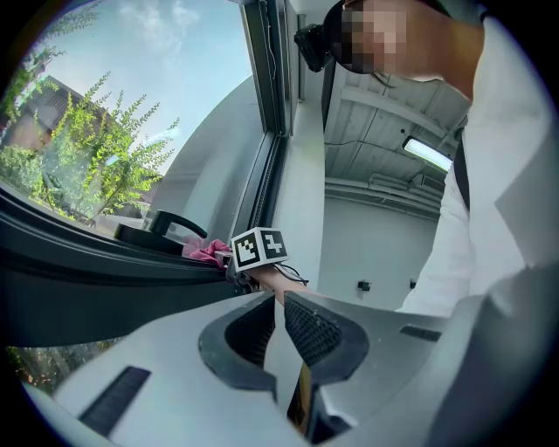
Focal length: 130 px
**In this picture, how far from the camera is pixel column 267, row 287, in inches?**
about 9.1 in

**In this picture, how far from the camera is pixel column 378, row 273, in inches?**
about 74.0 in

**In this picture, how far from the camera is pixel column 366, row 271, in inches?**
about 75.6 in

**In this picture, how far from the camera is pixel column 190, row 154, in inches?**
about 33.2 in

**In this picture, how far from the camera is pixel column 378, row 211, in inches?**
about 86.6 in

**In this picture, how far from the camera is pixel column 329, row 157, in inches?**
about 74.4 in

